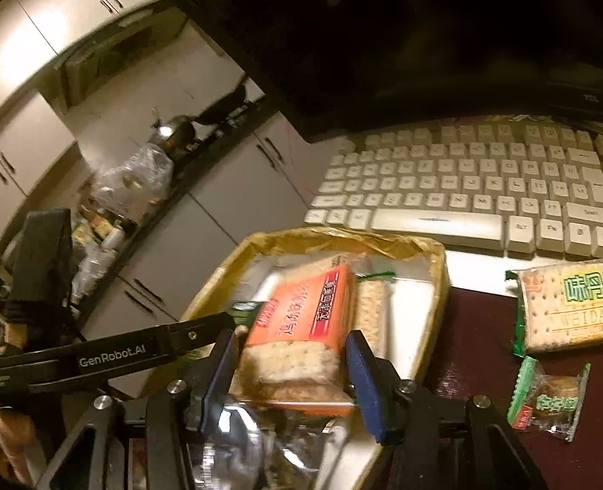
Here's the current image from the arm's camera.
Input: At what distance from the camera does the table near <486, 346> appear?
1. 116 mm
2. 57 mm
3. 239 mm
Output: 1
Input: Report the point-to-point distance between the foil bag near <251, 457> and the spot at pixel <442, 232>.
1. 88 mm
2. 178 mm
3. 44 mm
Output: 2
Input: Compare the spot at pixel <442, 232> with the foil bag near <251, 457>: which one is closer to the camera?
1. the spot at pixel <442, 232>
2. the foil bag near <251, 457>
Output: 2
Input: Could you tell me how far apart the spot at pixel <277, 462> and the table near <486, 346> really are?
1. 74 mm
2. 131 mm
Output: 2
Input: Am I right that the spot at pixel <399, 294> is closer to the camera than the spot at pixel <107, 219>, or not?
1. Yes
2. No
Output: 1
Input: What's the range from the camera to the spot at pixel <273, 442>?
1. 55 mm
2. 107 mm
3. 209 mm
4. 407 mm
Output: 2
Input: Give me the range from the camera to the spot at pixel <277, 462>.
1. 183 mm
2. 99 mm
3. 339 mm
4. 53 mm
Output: 2
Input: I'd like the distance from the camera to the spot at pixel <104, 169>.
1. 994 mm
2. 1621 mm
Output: 1
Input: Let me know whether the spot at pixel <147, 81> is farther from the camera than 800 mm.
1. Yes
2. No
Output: 1
